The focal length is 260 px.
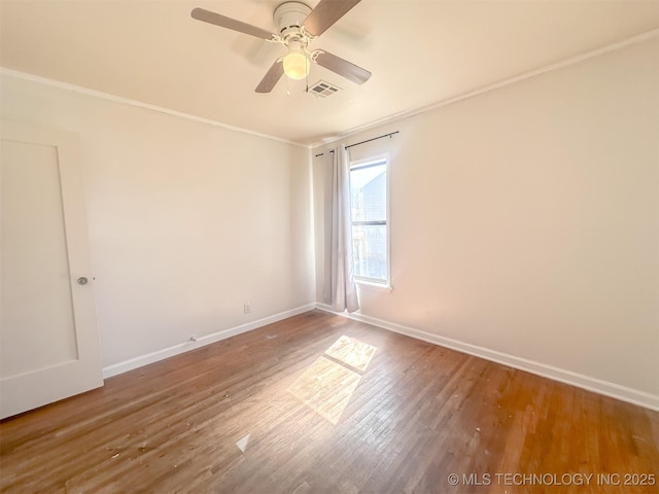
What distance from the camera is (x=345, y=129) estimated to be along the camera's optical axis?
3.31 metres

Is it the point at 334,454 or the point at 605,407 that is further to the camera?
the point at 605,407

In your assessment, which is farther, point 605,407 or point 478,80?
point 478,80

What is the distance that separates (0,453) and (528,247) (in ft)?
13.0

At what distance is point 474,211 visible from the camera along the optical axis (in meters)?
2.50

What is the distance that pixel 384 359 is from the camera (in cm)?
254

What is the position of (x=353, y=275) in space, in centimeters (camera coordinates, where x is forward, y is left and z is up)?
(352, -33, -38)

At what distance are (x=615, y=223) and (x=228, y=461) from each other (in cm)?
301

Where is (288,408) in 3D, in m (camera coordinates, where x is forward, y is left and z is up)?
(1.91, 0.30, -1.18)

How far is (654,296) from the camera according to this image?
1781 millimetres

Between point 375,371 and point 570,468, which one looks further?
point 375,371

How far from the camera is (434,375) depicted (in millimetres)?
2277

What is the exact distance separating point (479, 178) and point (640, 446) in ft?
6.81

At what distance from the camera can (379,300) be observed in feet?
10.9

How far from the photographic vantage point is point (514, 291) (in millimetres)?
2324

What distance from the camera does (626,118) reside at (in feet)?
5.95

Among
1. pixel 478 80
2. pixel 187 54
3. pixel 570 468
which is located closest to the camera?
pixel 570 468

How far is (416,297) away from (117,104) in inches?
138

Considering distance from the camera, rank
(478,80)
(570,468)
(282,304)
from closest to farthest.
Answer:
1. (570,468)
2. (478,80)
3. (282,304)

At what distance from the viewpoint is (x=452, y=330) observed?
2717mm

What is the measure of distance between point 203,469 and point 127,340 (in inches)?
62.8

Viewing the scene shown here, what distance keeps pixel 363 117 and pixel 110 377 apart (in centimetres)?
360

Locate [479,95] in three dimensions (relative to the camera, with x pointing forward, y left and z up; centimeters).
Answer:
(241, -139, 140)
